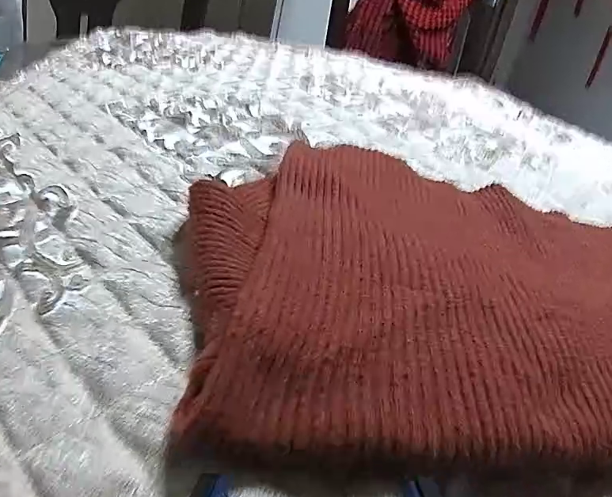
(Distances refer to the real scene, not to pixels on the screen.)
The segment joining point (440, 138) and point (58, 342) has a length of 35.1cm.
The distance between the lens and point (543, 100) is 282.6cm.
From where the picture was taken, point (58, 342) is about 15.2cm away.
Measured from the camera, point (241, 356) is 13.6cm away.
